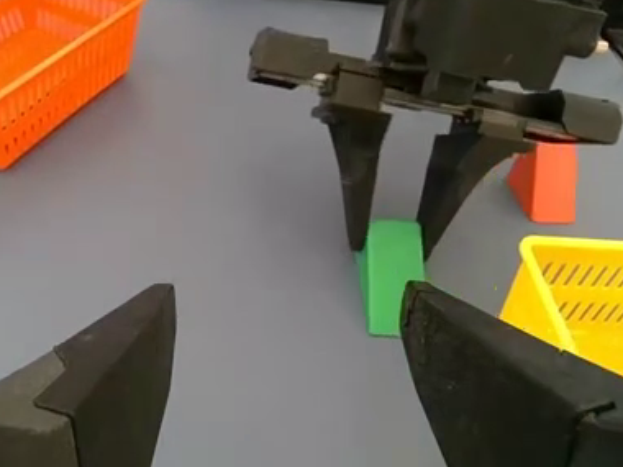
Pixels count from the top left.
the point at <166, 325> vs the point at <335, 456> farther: point at <335, 456>
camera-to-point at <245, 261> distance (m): 0.280
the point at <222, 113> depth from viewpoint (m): 0.353
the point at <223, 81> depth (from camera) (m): 0.376
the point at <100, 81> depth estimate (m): 0.329
